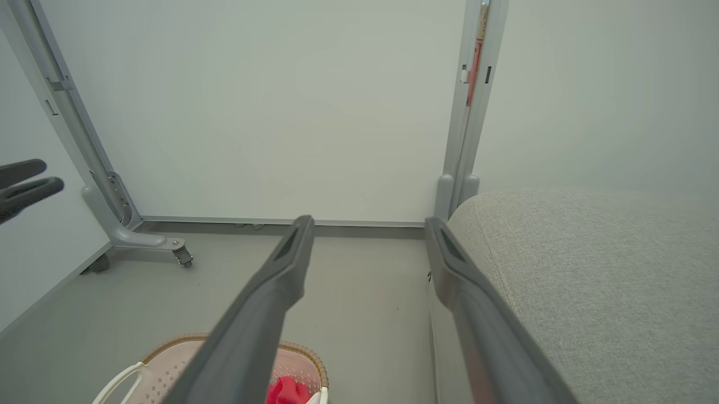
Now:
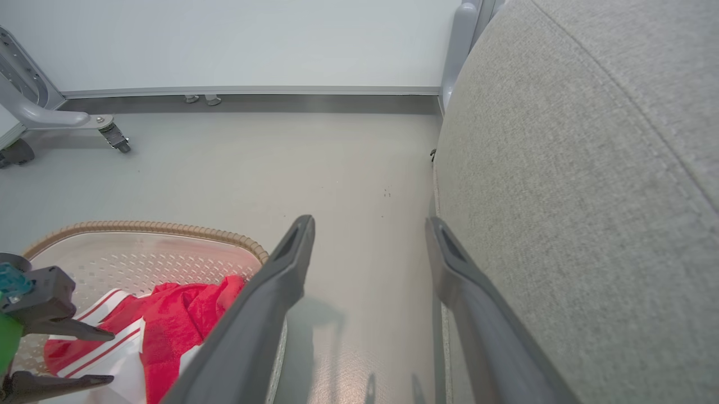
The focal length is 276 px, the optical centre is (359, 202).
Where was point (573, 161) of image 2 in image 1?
hidden
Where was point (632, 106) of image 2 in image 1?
[502, 294]
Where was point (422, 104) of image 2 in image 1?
[415, 235]
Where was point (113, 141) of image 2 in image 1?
[182, 259]
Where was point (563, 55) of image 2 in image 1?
[482, 257]
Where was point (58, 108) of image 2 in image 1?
[135, 228]
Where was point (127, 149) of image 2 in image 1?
[189, 265]
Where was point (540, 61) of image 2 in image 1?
[473, 256]
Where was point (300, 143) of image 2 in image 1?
[325, 265]
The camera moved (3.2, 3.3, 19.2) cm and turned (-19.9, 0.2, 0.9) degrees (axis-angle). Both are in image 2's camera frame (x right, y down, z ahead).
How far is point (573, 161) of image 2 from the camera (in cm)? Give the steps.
In image 1: hidden, so can't triangulate
Depth by eye ~ 12.5 cm
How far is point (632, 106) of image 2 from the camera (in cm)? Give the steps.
In image 1: (502, 294)
Lens distortion: too large to triangulate
Depth by eye ~ 11.5 cm
